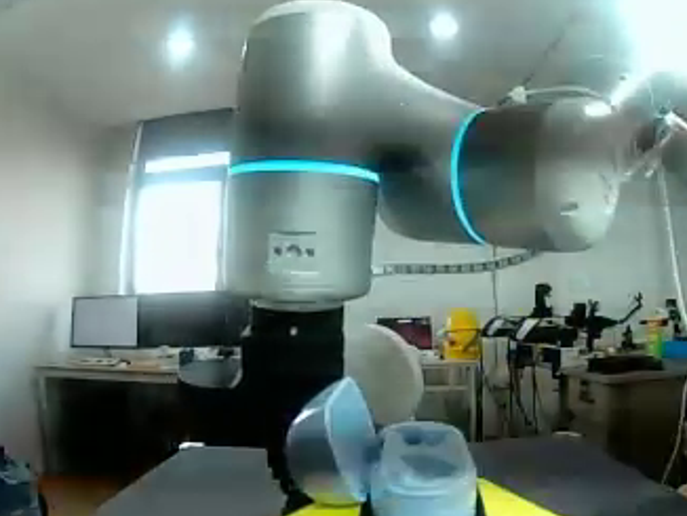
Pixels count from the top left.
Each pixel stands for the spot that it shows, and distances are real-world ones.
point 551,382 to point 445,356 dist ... 57 centimeters.
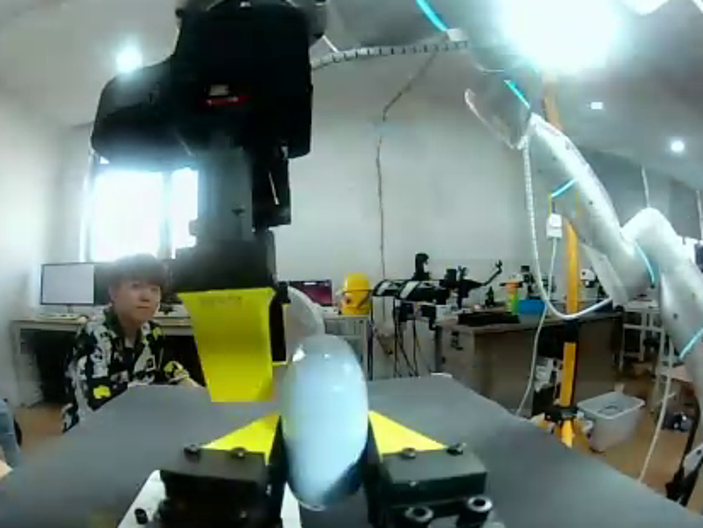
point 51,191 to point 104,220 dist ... 60 centimeters.
